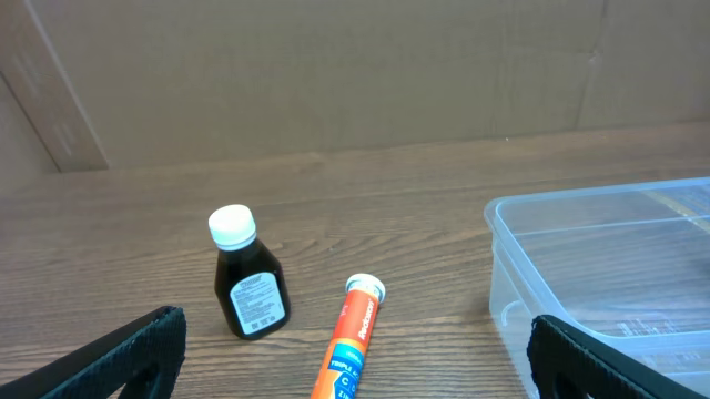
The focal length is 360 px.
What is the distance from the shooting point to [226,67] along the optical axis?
539mm

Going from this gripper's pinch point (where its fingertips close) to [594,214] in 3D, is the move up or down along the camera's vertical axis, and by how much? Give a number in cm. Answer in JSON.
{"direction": "up", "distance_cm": 2.4}

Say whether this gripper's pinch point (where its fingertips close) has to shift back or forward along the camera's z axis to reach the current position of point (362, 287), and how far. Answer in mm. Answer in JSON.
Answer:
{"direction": "forward", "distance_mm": 199}

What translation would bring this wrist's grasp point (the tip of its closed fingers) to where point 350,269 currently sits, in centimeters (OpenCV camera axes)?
(-0.6, 3.5, 26.3)

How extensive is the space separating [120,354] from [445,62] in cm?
56.0

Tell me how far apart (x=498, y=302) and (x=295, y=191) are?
0.31 m

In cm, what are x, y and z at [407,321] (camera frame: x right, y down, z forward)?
(4.2, 10.0, 29.7)

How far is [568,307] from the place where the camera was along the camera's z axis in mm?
296

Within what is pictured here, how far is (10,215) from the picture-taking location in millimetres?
516

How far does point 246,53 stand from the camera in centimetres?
52.9

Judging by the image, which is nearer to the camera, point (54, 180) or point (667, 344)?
point (667, 344)

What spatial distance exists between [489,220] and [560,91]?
43.8 cm

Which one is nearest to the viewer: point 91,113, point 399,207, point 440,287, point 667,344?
point 667,344

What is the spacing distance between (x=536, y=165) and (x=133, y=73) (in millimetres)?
611

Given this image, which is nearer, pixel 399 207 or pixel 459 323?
pixel 459 323

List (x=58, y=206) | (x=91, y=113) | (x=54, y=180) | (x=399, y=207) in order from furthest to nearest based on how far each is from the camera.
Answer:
(x=54, y=180) > (x=91, y=113) > (x=58, y=206) > (x=399, y=207)

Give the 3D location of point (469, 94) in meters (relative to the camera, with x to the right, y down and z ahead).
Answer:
(0.180, -0.169, 0.571)

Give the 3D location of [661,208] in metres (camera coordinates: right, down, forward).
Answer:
(0.234, 0.006, 0.273)

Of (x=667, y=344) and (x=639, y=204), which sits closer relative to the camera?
(x=667, y=344)

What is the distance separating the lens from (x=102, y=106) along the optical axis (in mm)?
566

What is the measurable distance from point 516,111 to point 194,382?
57.2 centimetres

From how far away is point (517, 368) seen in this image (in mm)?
253

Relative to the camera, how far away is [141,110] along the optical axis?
1.873ft

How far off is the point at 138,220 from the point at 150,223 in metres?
0.03

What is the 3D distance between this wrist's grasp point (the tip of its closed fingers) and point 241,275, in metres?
0.19

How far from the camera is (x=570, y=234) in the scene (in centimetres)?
28.0

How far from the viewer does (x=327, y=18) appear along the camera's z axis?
508mm
